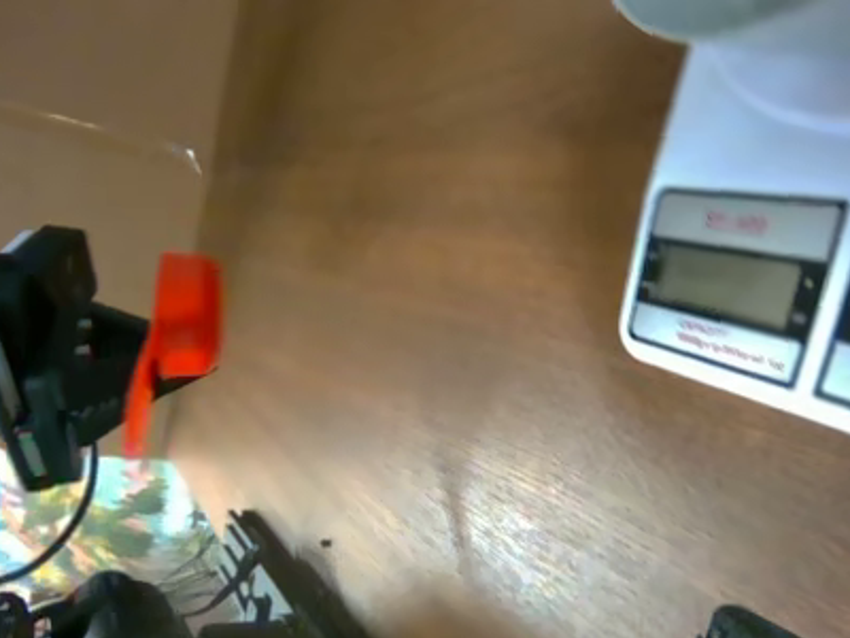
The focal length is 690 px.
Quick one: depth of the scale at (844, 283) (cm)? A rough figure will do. 19 centimetres
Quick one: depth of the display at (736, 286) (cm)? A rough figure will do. 22 centimetres
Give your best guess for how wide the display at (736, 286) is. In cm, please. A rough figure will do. 2 centimetres
